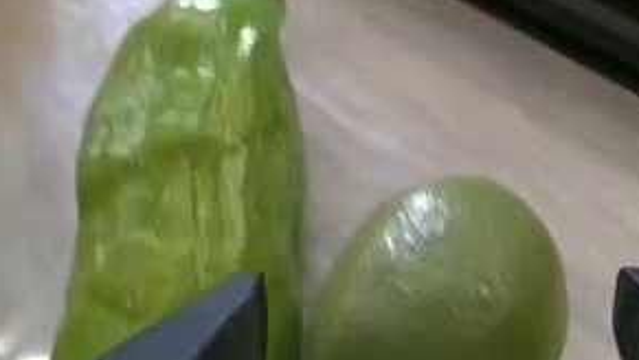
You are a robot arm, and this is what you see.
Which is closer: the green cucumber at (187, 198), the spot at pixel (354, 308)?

The spot at pixel (354, 308).

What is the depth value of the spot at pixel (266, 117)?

Approximately 6 inches.

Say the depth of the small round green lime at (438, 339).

Approximately 4 inches.

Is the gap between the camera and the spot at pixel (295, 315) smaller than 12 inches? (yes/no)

Yes.

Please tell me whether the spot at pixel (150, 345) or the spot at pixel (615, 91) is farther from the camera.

The spot at pixel (615, 91).

